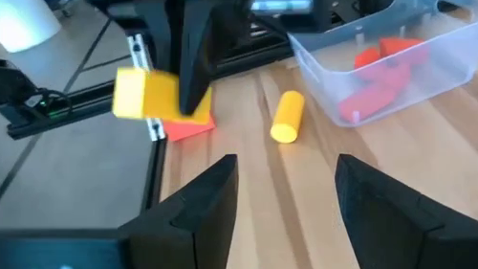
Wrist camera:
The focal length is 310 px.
Input: If the red block seen at 180,131 is handed over to where the yellow cylinder seen at 288,117 sits, which way does it travel in the image, right or left?
[A] left
[B] right
Output: [B] right
Input: If the picture were mirrored horizontally, on which side of the yellow cylinder seen at 288,117 would the red block seen at 180,131 show up, right or left?
[A] left
[B] right
Output: [B] right
